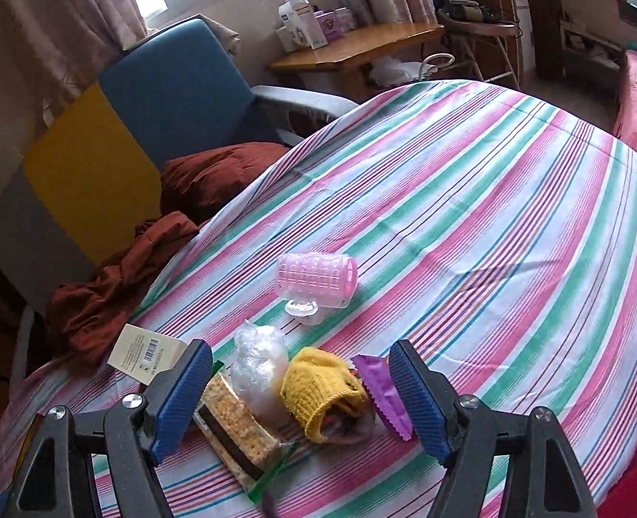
- Under 60 centimeters from the camera, the point at (x=222, y=346)? (yes/no)
- Yes
- Tell me if the point at (x=393, y=51) is farther away than the yellow sock at (x=323, y=389). (yes/no)
- Yes
- Tell me how far into the scene the point at (x=245, y=116) sits, measured from the camera. Round it.
- Approximately 79 centimeters
- how far away is the point at (x=237, y=60) from the yellow sock at (x=323, y=389)
Round it.
- Approximately 123 centimeters
- distance from the point at (x=83, y=406) to the point at (x=222, y=346)? Round it.
- Approximately 26 centimeters
- Tell me how much more distant the point at (x=128, y=198) is than the point at (x=362, y=452). Round it.
- Approximately 56 centimeters
